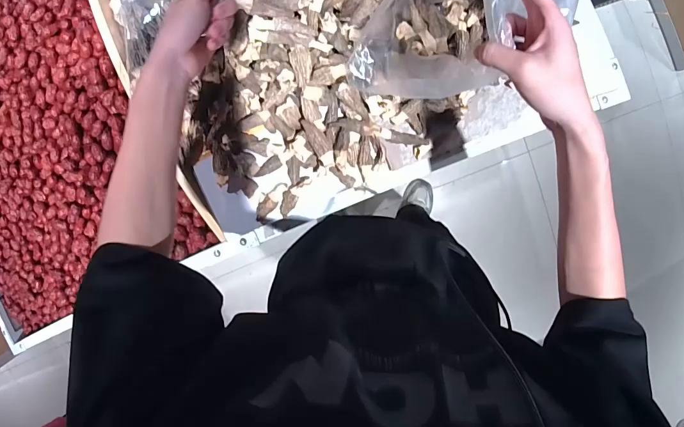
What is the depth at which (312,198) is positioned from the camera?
0.58 metres

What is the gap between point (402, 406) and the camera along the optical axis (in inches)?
9.33

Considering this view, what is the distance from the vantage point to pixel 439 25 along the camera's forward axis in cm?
42.8

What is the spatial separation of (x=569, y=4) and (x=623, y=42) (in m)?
1.45

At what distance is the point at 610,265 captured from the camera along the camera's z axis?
28.9 cm

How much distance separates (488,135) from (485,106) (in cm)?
4.5

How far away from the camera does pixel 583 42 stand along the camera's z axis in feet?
1.75

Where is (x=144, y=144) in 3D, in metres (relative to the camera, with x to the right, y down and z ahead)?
(-0.182, -0.066, 0.324)

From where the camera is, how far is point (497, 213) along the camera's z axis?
4.917 feet

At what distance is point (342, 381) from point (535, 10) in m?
0.30

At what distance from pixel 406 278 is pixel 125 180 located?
0.33 meters

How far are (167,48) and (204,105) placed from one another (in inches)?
7.38

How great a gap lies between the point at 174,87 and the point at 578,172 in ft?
1.20

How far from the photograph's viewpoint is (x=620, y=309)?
29.3cm

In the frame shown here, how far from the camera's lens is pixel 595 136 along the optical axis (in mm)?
250

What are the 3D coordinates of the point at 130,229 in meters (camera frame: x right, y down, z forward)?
(-0.198, 0.013, 0.328)

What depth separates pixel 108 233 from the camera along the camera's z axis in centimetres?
32.5

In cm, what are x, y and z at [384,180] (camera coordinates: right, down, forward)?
(6.3, -5.0, 58.2)
